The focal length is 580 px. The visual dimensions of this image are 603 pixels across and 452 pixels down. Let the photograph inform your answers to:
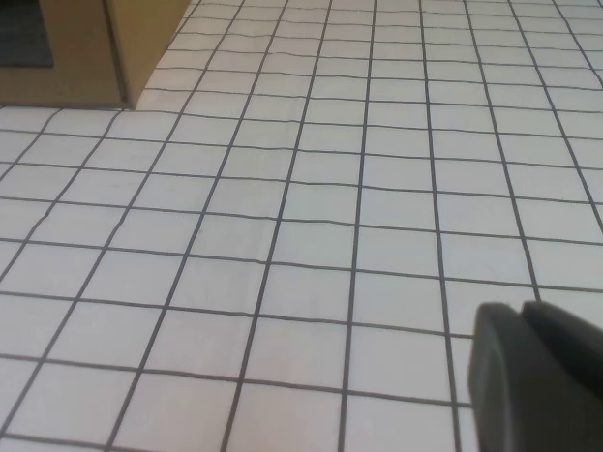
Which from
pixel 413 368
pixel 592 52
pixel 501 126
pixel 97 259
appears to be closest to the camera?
pixel 413 368

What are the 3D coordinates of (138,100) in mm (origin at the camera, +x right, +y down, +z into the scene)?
(-130, -101, 470)

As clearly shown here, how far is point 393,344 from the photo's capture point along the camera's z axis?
28.1cm

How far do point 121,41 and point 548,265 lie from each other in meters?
0.320

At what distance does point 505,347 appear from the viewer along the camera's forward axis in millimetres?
95

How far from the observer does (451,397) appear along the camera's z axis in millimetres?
259

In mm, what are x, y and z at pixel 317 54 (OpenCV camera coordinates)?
(15, -156, 535)

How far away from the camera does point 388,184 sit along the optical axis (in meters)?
0.380

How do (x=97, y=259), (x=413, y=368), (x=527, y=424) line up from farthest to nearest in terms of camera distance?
(x=97, y=259) → (x=413, y=368) → (x=527, y=424)

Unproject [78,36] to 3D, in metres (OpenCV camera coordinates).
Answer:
(-0.156, -0.134, 0.413)

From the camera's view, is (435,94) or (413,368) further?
(435,94)

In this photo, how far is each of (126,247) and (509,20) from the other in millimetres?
454

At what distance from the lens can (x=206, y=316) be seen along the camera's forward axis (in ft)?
0.966

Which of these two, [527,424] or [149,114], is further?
[149,114]

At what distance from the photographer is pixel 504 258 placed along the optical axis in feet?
1.072

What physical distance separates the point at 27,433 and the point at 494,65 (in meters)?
0.449

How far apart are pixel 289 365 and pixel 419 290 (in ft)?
0.271

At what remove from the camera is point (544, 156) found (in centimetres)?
40.4

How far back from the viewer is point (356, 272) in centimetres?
31.8

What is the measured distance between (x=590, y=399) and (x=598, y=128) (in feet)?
1.322

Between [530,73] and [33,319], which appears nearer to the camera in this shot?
[33,319]

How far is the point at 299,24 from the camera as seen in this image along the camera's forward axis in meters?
0.591

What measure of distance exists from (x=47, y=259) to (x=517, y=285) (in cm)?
25.6
